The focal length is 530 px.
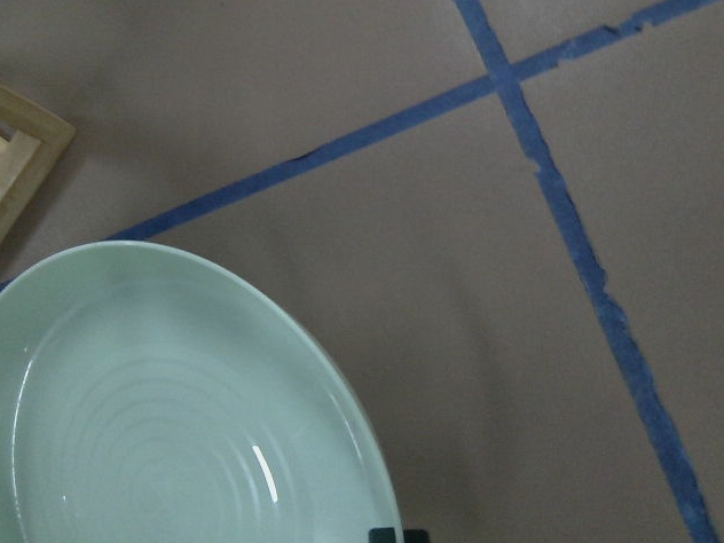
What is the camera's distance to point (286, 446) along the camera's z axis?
19.6 centimetres

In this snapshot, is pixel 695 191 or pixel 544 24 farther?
pixel 544 24

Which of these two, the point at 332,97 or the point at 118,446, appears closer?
the point at 118,446

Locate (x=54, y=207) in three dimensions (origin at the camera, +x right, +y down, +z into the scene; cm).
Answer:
(-17.4, -3.6, 30.1)

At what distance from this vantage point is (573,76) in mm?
240

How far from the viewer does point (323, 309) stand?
0.249m

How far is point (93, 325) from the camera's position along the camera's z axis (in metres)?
0.212

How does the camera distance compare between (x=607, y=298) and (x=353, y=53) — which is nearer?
(x=607, y=298)

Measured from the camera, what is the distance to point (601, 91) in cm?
23.5

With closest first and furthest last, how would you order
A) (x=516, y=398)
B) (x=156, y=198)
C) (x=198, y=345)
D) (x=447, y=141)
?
(x=198, y=345) → (x=516, y=398) → (x=447, y=141) → (x=156, y=198)

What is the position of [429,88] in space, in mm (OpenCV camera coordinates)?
(32, -87, 255)

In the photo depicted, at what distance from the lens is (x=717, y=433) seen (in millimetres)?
206

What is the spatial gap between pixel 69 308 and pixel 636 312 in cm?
23.0

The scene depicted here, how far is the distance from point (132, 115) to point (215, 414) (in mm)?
188

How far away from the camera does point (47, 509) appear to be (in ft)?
0.698

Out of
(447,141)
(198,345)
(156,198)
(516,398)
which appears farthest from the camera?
(156,198)

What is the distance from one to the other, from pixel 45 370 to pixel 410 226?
0.167 metres

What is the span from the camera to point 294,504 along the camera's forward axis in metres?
0.190

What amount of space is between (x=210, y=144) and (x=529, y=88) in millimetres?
162

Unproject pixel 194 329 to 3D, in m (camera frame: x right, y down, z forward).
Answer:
(-0.065, 0.022, 0.205)

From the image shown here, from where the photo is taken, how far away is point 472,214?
243 millimetres

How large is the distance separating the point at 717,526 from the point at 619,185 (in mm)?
139

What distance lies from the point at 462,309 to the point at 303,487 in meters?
0.101
